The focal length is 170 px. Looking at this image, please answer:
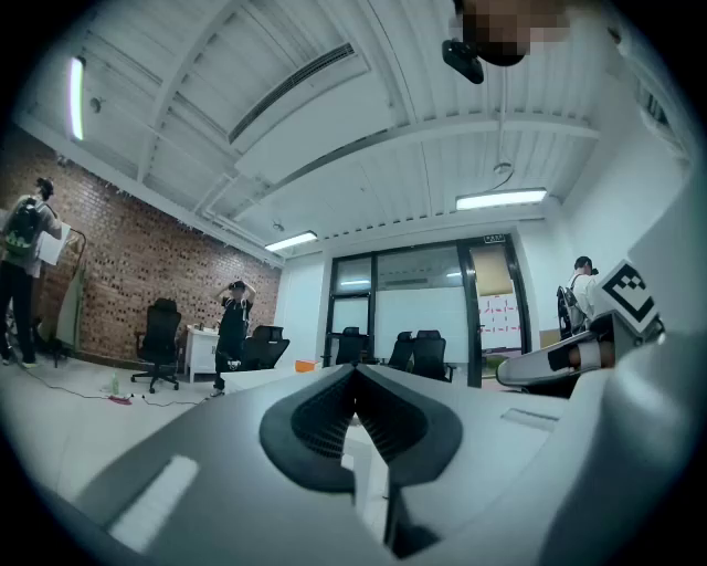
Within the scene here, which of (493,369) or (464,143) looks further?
(493,369)

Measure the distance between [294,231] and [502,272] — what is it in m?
3.686

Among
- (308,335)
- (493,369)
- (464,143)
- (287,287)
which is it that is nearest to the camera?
(464,143)

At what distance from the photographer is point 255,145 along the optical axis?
3.743 ft

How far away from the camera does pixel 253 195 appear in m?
2.132

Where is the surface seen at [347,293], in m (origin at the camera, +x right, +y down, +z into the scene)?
(-0.079, 0.245, 3.164)

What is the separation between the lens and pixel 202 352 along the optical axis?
1834 mm

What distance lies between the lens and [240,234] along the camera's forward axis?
2.771 metres

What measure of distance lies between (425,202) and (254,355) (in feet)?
9.366

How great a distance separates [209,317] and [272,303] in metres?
1.412

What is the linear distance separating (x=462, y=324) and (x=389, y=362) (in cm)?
122.5

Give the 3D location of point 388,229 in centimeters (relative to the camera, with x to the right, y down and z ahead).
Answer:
(63.2, -88.5, 275.9)

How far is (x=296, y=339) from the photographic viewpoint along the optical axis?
9.965ft

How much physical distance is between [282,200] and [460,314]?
3191 mm

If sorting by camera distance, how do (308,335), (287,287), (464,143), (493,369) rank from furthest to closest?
(287,287), (308,335), (493,369), (464,143)

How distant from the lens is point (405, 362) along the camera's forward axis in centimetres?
208.3

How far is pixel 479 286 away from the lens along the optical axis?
218.1cm

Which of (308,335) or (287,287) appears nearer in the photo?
(308,335)

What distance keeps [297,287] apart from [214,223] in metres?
2.049

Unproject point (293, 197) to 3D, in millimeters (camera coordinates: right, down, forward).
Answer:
(-855, -1227, 2226)

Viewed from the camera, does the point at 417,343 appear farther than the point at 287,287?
No

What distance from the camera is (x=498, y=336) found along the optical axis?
186.6 centimetres

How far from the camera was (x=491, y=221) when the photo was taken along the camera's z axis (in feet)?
6.542
